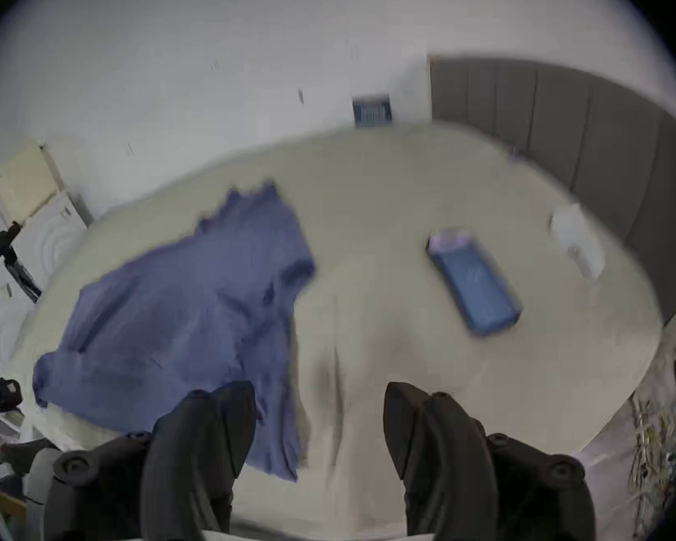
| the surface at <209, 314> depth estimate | 11.6 in. |
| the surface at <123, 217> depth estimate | 33.7 in. |
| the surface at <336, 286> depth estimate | 12.0 in. |
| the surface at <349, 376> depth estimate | 8.7 in. |
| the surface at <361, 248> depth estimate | 13.7 in. |
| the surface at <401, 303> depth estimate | 10.8 in. |
